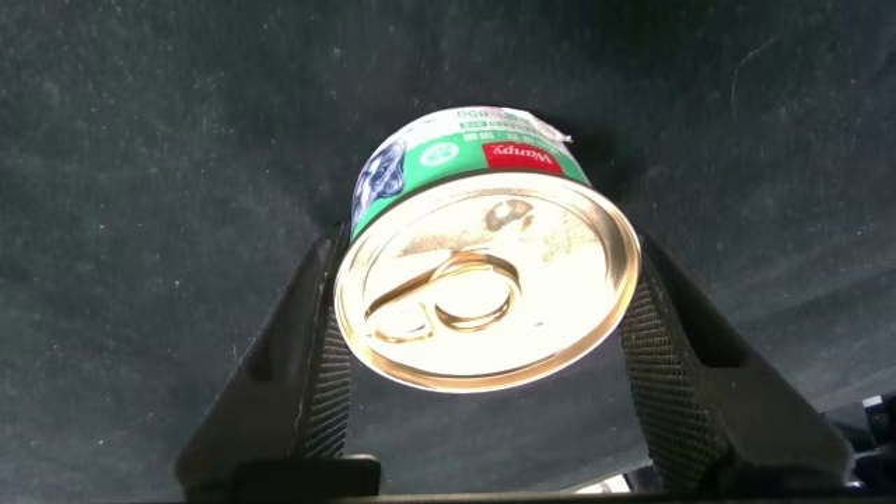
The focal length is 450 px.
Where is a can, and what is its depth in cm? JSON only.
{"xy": [486, 277], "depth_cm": 9.6}
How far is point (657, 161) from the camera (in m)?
0.118
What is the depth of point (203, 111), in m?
0.097
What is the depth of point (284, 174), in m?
0.110
